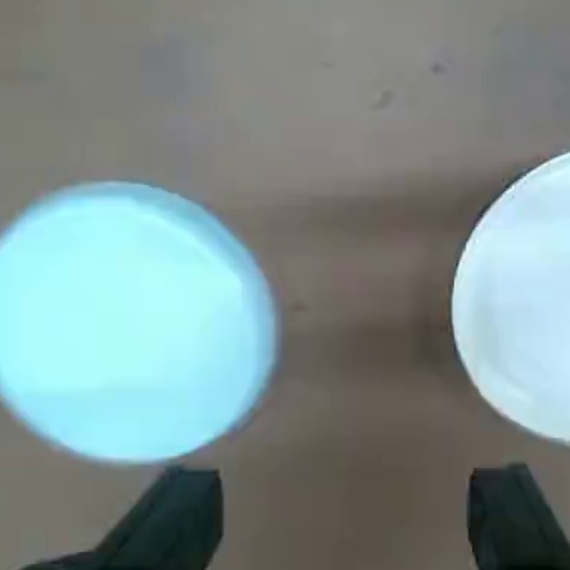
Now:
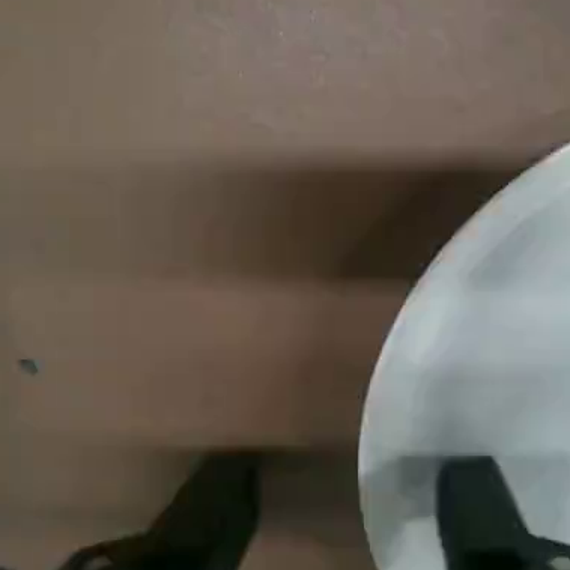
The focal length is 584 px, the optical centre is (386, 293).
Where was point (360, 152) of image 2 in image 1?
[435, 192]
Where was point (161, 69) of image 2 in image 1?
[351, 171]
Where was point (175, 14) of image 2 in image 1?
[355, 149]
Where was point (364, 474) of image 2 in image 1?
[456, 326]
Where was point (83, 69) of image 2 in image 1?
[319, 176]
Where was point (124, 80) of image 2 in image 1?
[336, 177]
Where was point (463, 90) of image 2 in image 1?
[474, 161]
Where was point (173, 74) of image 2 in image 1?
[356, 172]
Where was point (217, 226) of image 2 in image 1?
[378, 231]
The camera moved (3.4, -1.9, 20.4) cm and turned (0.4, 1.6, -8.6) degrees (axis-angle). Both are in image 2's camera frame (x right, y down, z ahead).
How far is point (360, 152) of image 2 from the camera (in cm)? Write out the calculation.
Match in image 1: (435, 192)
Lens distortion: small
With the camera's turn undone = (435, 192) rotated by (-0.4, -1.6, 8.6) degrees = (433, 204)
Shift in x = 433 - 360 = 73 px
Pixels from centre = 433 - 386 = 47 px
Depth = (focal length * move right - pixels from centre * move ahead) / shift = (584 * 3.4 - 47 * 20.4) / 73 = (1985.6 - 958.8) / 73 = 1026.8 / 73 = 14.1 cm
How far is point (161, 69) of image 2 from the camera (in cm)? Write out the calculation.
Match in image 1: (351, 171)
Lens distortion: small
With the camera's turn undone = (351, 171) rotated by (-0.4, -1.6, 8.6) degrees = (353, 170)
Shift in x = 353 - 161 = 192 px
Pixels from centre = 353 - 386 = -33 px
Depth = (focal length * move right - pixels from centre * move ahead) / shift = (584 * 3.4 - (-33) * 20.4) / 192 = (1985.6 - (-673.2)) / 192 = 2658.8 / 192 = 13.8 cm
